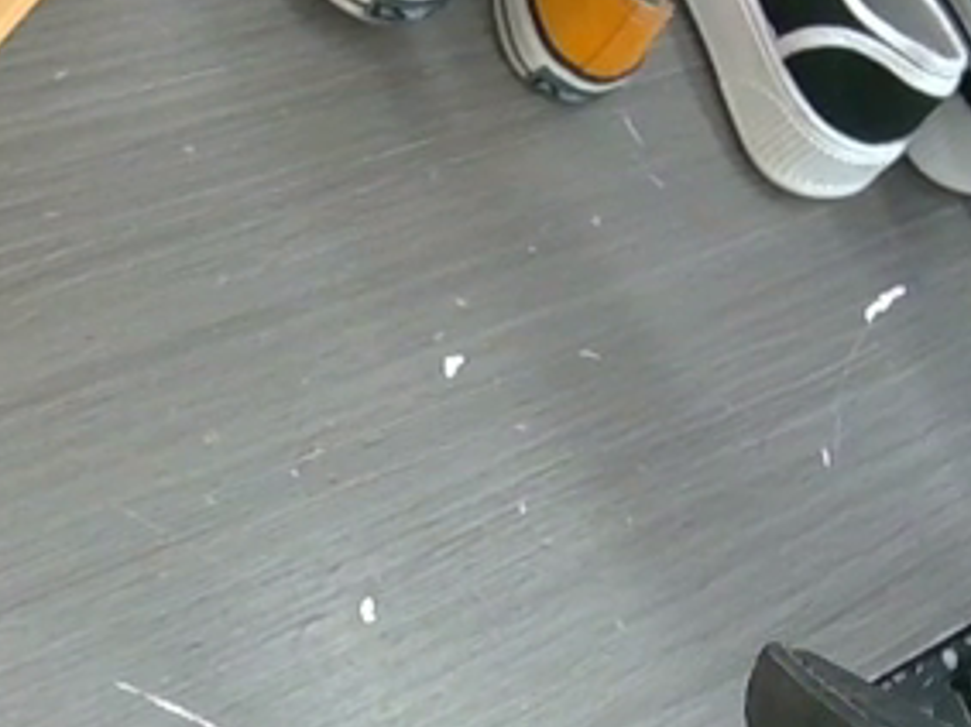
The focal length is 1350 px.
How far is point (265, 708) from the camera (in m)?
0.47
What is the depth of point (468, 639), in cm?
51.2
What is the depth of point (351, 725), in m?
0.49
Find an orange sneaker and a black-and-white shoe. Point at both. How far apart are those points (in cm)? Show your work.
Orange sneaker: pixel (581, 18), depth ≈ 54.8 cm
Black-and-white shoe: pixel (838, 53), depth ≈ 57.5 cm
Gap across the image ≈ 11.5 cm
Depth gap = 57.5 − 54.8 = 2.7 cm
Distance = √(gap across the image² + depth gap²) = √(11.5² + 2.7²) = 11.8 cm
